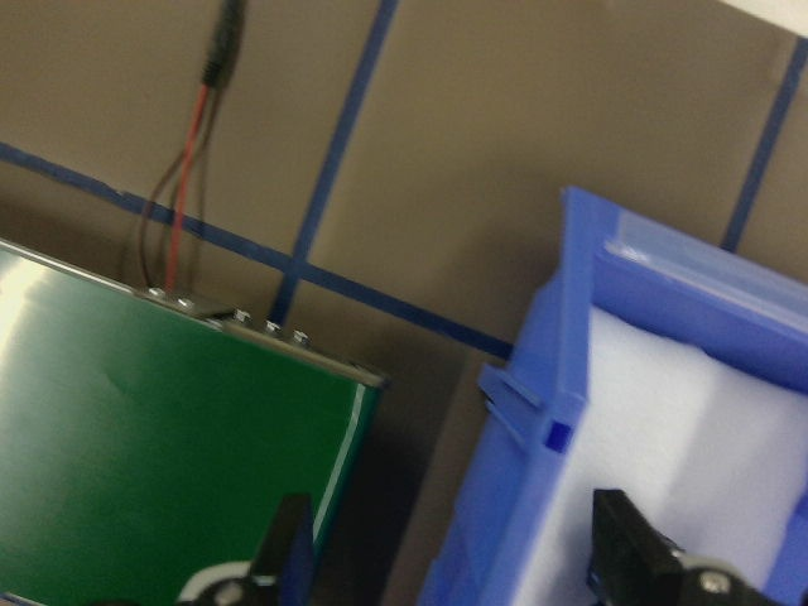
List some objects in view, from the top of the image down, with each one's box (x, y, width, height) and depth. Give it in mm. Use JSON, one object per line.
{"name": "black cable connector", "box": [202, 0, 43, 88], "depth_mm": 333}
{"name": "blue plastic bin", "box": [419, 188, 389, 418], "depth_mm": 286}
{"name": "green panel", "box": [0, 250, 379, 356], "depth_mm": 274}
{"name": "white foam sheet", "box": [515, 309, 293, 297], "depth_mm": 327}

